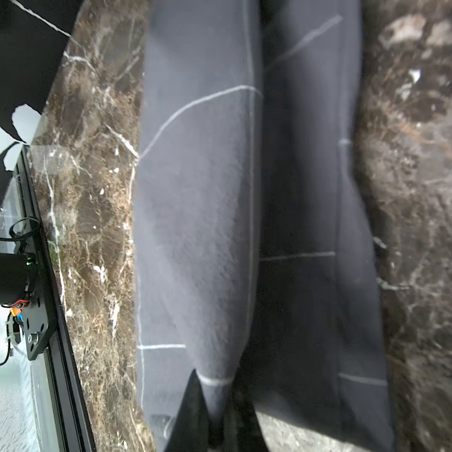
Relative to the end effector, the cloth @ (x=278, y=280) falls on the right.
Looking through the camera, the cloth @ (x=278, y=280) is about 117 mm away.
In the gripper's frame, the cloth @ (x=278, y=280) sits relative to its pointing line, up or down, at 17 mm up.
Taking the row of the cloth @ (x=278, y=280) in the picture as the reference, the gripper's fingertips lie below it.
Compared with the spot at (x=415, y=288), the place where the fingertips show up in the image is lower.
